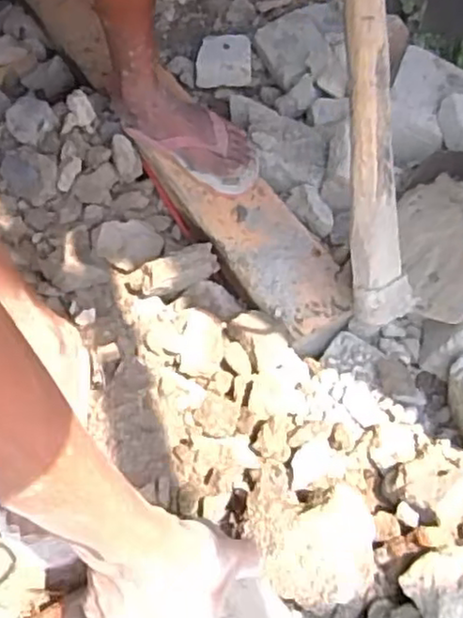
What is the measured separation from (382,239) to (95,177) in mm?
449

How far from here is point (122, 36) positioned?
81.9 cm

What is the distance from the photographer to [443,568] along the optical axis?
54.3 cm

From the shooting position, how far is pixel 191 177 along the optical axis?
95.3 centimetres

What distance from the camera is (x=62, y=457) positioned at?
296 mm

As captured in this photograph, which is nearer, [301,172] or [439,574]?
[439,574]

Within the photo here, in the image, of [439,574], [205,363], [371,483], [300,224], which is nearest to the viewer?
[439,574]

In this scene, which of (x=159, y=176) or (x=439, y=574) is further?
(x=159, y=176)

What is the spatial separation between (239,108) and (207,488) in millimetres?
658

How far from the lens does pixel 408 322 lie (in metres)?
0.832

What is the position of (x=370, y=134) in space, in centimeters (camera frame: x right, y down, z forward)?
(13.2, -16.7, 64.5)

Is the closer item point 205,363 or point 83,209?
point 205,363

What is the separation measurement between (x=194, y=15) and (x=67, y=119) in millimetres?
466

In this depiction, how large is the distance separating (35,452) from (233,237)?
24.99 inches

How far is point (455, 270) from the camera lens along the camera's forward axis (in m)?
0.766

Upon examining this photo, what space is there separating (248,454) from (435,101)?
23.12 inches

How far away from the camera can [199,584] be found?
396 mm

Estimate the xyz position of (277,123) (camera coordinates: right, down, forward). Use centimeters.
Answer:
(7.0, -28.6, 103.0)

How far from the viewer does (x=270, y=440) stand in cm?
68.7

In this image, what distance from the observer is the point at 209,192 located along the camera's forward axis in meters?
0.940

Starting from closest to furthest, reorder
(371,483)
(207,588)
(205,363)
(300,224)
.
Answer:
1. (207,588)
2. (371,483)
3. (205,363)
4. (300,224)

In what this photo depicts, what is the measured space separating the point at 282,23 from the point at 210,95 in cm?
17.4

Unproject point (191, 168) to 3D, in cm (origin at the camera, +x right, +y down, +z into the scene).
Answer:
(-5.7, -19.7, 93.5)
